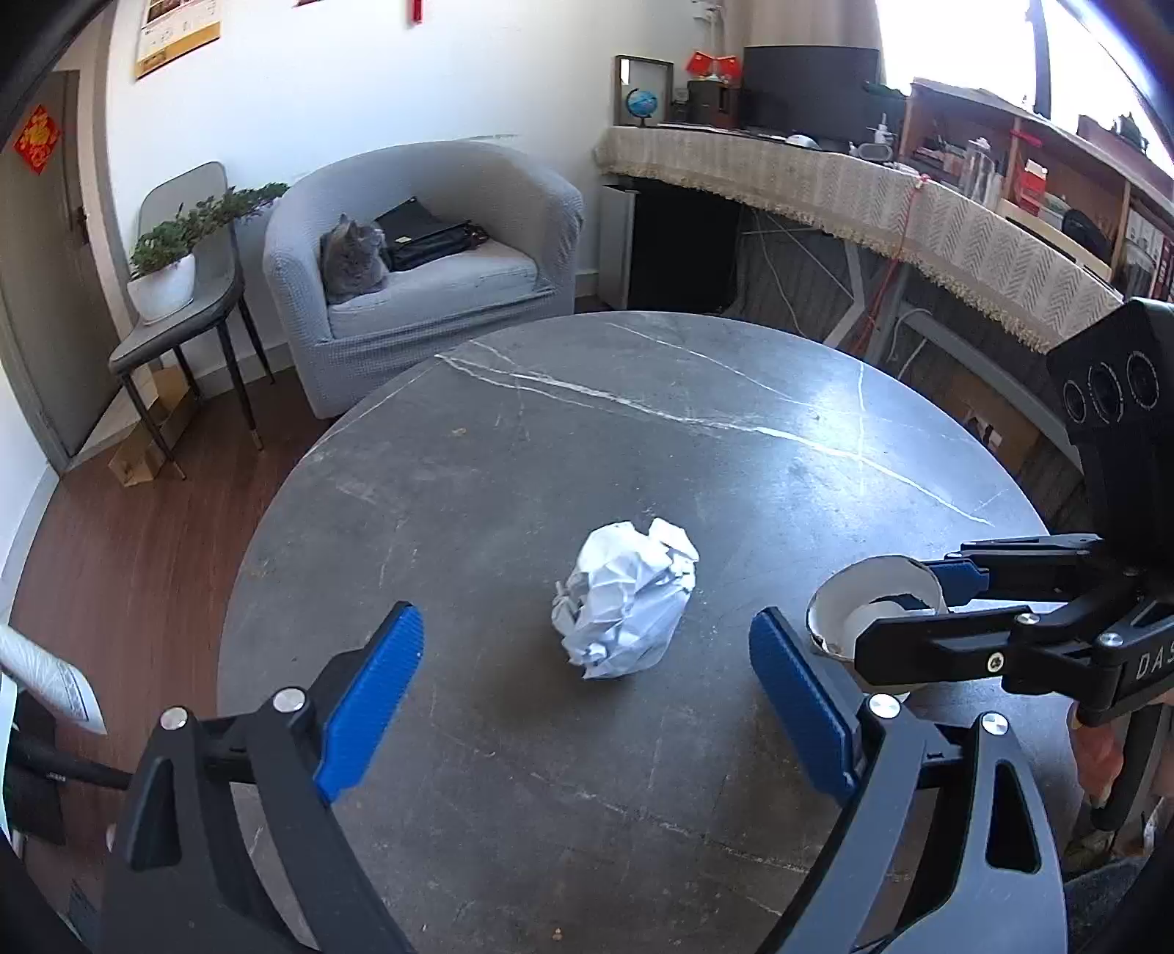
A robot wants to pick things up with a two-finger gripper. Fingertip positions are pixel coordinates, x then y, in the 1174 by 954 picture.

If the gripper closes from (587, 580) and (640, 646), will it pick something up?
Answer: No

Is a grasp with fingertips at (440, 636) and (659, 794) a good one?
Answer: No

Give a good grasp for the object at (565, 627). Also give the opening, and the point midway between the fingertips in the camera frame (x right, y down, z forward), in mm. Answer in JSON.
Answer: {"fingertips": [[542, 577], [700, 656]], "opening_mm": 58, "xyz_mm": [11, 41, 139]}

